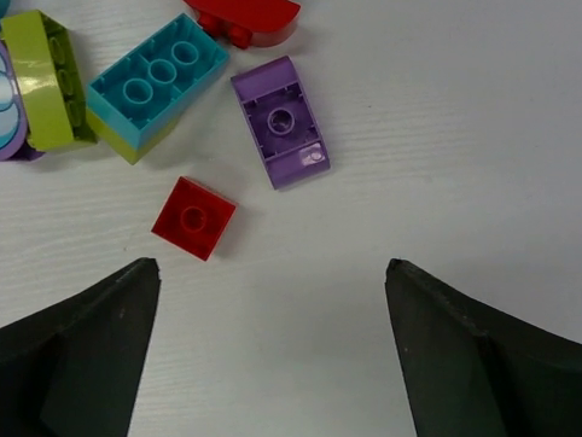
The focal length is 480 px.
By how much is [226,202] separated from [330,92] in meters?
0.080

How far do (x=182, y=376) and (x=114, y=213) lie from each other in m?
0.098

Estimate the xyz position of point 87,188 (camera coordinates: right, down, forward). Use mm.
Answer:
(-109, -16, 250)

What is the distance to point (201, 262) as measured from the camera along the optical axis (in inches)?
10.13

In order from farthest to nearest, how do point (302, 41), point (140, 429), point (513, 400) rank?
point (140, 429)
point (302, 41)
point (513, 400)

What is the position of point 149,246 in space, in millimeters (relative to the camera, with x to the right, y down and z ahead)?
(-77, 15, 255)

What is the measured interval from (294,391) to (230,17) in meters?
0.198

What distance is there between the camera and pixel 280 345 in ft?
0.868

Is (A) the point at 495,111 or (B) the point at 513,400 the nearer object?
(B) the point at 513,400

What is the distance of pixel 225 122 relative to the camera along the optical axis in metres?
0.249

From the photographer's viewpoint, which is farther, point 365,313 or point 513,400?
point 365,313

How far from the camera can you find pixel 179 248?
256mm

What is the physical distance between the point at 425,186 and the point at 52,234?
20.3 cm

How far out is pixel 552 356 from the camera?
74 millimetres

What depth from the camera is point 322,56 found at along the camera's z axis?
0.813 ft

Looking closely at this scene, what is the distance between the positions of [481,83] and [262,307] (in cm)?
16.7

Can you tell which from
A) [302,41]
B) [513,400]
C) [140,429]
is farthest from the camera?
[140,429]

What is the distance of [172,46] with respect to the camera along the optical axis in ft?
0.739

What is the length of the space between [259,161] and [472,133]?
0.377ft

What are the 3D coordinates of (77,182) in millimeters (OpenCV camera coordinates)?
(-115, -19, 249)

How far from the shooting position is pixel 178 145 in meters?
0.250

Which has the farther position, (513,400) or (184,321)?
(184,321)

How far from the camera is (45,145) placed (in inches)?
8.54
